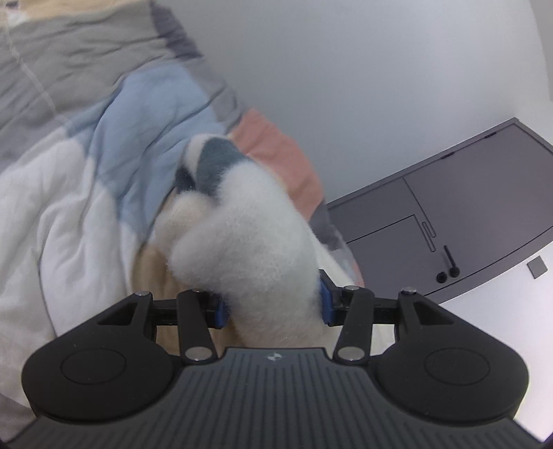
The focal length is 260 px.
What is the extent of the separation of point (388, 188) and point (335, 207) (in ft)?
1.221

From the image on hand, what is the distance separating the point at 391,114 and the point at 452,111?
0.442m

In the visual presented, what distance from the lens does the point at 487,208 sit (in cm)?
100.5

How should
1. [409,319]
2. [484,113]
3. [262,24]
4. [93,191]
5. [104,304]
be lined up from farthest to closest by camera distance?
[484,113], [262,24], [93,191], [104,304], [409,319]

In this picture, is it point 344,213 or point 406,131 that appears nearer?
point 406,131

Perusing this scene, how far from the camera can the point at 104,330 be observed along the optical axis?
61 millimetres

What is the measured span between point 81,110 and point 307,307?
0.724 ft

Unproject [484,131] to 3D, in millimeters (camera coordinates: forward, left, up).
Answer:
(1276, -1422, 600)

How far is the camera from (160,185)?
0.229m

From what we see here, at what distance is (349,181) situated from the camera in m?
1.605

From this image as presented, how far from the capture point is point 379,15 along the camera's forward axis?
0.933 metres

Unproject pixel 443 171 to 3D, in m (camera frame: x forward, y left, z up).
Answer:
(1.340, -1.022, 0.286)

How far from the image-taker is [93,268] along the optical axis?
0.416 ft

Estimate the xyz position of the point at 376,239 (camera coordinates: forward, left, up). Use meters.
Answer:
(1.330, -0.535, -0.117)

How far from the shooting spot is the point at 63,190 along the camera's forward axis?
124 mm

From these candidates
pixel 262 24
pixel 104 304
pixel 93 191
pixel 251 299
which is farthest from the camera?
pixel 262 24

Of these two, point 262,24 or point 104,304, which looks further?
point 262,24

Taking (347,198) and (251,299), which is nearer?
(251,299)

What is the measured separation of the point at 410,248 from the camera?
1166 millimetres

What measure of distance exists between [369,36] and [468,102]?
2.544 feet

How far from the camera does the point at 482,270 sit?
0.847m

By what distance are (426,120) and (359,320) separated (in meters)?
1.627

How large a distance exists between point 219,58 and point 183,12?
34.5 cm
